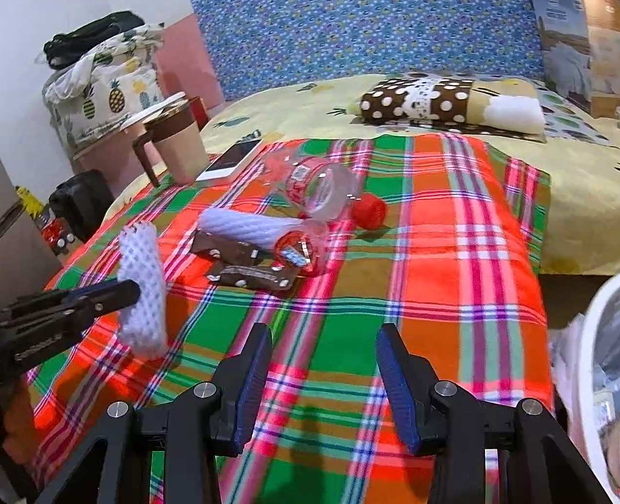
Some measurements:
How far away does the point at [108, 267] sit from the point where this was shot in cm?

33.6 cm.

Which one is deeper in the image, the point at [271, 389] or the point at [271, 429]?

The point at [271, 389].

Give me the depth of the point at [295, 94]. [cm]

117.0 cm.

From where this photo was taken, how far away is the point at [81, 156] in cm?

99.4 cm.

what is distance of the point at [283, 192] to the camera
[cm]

29.6 cm.

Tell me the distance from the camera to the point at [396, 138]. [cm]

39.4 cm.

